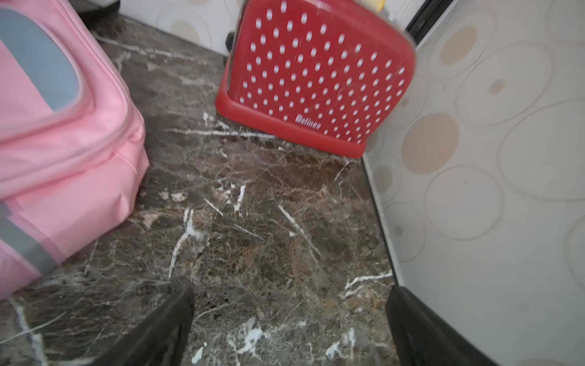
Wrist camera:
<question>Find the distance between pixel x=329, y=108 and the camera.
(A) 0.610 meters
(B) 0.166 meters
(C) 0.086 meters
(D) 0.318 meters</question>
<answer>D</answer>
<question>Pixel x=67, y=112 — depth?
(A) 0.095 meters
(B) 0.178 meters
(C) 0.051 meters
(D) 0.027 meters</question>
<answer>B</answer>
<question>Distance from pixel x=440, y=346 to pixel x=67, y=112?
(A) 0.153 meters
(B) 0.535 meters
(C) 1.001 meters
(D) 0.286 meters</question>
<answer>D</answer>
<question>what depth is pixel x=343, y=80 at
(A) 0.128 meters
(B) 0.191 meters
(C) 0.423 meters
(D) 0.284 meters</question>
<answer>D</answer>
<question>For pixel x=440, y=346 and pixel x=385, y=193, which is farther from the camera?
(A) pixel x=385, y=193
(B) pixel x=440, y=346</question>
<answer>A</answer>
